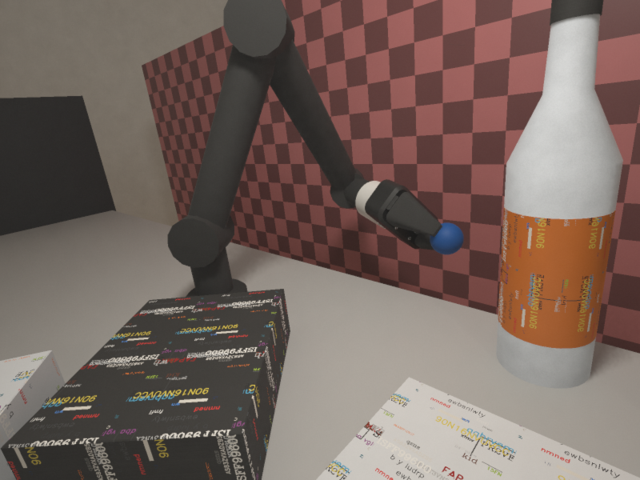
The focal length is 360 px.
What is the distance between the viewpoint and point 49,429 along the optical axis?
0.25m

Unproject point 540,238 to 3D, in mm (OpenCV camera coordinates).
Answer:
(168, -2, 275)

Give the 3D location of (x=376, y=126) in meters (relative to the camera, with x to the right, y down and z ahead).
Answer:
(0.116, -0.234, 0.745)

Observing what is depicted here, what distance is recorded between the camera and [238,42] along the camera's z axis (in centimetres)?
35.9

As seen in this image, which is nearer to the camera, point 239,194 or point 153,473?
point 153,473

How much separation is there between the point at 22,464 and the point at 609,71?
28.60 inches

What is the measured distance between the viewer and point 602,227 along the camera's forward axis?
0.26 metres

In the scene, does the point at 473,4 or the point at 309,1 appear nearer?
the point at 473,4

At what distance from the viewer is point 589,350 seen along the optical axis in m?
0.30

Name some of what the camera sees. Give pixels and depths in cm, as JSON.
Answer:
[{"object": "box", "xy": [167, 397], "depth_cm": 26.4}, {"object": "bottle", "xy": [559, 214], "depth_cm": 26.3}, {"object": "ball", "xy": [447, 239], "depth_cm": 42.9}]

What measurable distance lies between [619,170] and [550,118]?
60 mm

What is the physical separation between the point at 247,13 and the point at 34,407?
40.1 cm

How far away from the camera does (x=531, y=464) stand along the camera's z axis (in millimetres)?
246

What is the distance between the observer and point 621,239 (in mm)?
520

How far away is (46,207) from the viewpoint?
1.22 meters

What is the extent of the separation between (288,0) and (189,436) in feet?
2.87

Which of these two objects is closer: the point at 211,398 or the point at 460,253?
the point at 211,398

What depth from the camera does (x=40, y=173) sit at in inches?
46.94
